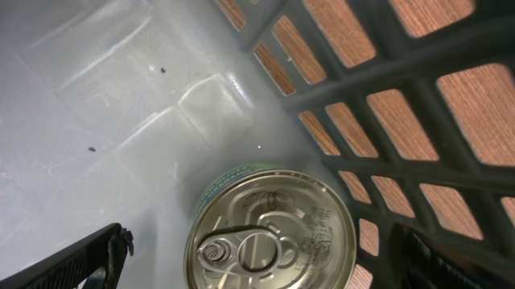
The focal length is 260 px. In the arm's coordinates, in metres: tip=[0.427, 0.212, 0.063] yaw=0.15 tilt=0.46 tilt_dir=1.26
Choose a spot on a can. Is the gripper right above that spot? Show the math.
Can: at (298, 232)
Where the gripper would land: (246, 220)
Offset right in the image ≈ 0.023 m
Offset up in the image ≈ -0.007 m
Image right, in the arm's axes = (cos(yaw), sin(yaw)) = (cos(0.15), sin(0.15)) = (0.989, 0.149)
Image up, in the arm's axes = (-sin(yaw), cos(yaw)) = (-0.149, 0.989)
Move = offset right × image right + offset up × image up = 0.023 × (0.989, 0.149) + (-0.007) × (-0.149, 0.989) = (0.024, -0.003) m
New position = tip + move = (0.427, 0.212) + (0.024, -0.003) = (0.451, 0.209) m
Distance to move = √(0.024² + (-0.003)²) = 0.024 m
Lined up (within 0.02 m)? 0.024 ≥ 0.02, so no
